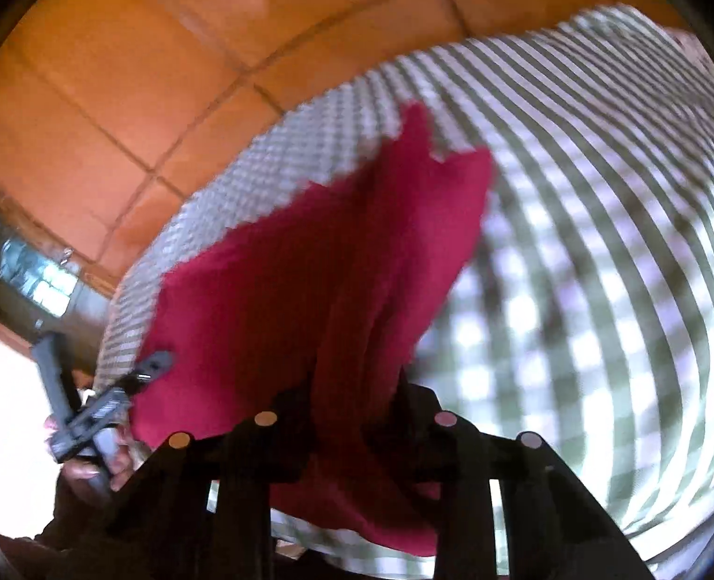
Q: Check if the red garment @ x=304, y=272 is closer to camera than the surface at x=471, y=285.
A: No
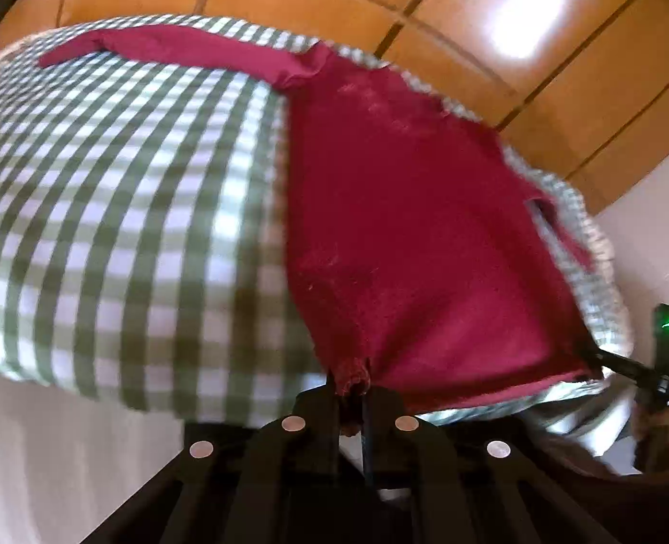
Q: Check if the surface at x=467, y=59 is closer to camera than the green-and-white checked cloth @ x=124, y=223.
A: No
